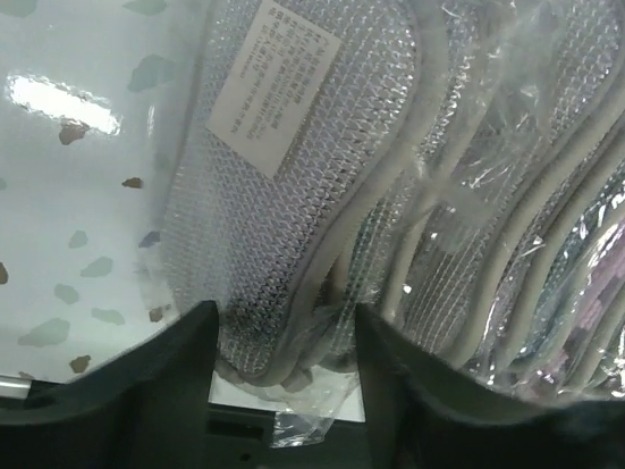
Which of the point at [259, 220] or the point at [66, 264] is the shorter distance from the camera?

The point at [259, 220].

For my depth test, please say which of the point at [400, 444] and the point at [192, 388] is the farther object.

The point at [192, 388].

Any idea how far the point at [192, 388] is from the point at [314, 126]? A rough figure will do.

Approx. 72 mm.

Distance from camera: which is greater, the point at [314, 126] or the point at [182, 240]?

The point at [182, 240].

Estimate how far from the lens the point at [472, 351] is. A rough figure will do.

Approx. 148 mm.

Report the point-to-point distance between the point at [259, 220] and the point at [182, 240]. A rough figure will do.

Approx. 39 mm.

